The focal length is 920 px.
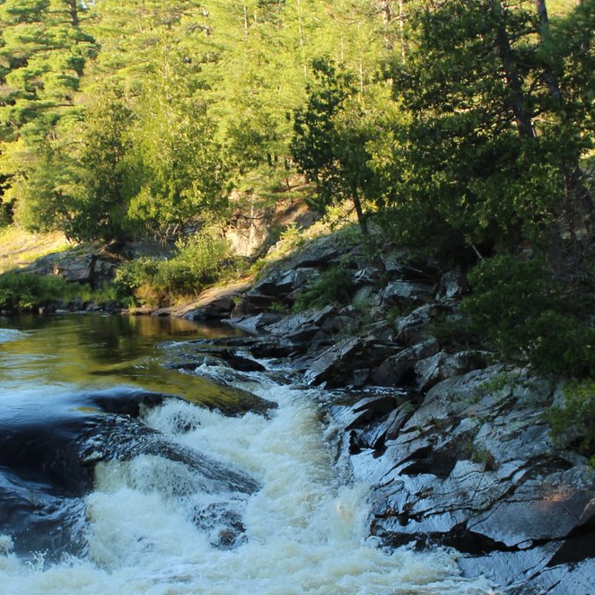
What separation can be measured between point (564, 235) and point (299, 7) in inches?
833

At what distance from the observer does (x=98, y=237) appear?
1746 inches

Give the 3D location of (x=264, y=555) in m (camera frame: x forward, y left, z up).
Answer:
(12.32, 0.45, -3.46)

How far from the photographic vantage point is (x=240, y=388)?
20.2 m

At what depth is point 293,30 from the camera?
128ft

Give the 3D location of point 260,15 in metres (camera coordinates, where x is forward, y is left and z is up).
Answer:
(44.76, 1.80, 13.52)

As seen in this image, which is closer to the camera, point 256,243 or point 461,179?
point 461,179

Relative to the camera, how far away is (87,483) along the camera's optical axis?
14132mm

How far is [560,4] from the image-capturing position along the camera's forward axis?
36058 millimetres

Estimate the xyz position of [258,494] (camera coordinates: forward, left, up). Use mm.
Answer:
(14673, 635, -3138)

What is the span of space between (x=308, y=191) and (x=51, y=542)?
88.1 ft

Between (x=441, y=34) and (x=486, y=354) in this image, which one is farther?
(x=441, y=34)

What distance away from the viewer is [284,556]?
12.3 metres

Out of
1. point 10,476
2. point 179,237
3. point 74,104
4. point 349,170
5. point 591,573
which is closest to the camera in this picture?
point 591,573

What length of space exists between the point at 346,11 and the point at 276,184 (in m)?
7.31

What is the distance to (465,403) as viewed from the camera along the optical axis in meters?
16.0

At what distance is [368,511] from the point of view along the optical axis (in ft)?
45.2

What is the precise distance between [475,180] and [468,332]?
11.4 feet

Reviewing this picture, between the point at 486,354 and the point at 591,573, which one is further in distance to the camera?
the point at 486,354

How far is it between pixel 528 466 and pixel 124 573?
5.76 metres

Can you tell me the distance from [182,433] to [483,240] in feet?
34.0

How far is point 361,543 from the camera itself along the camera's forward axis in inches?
514

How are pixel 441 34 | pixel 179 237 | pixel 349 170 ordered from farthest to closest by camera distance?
pixel 179 237 > pixel 349 170 > pixel 441 34
